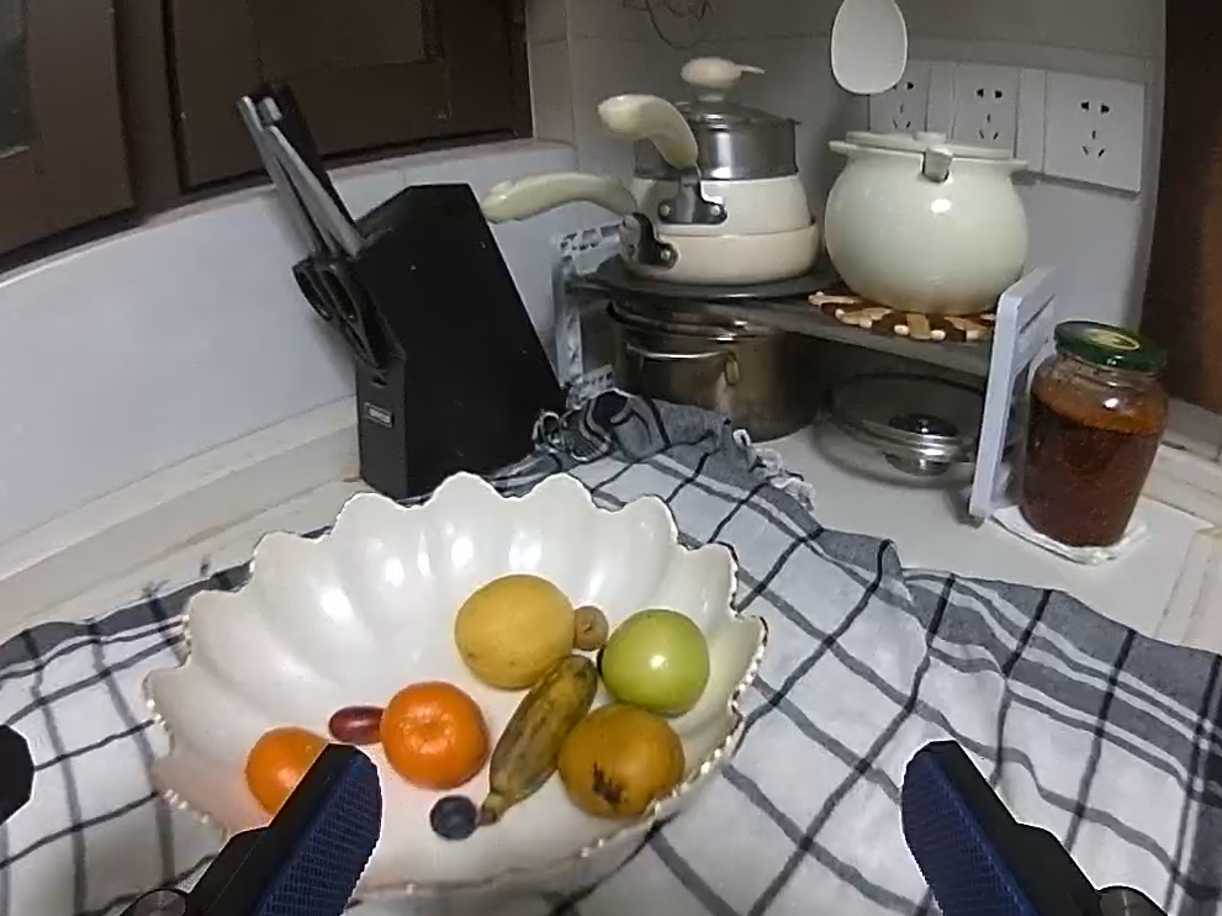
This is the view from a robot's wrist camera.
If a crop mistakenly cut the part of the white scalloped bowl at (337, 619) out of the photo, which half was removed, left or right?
left
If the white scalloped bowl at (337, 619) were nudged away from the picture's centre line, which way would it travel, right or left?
left
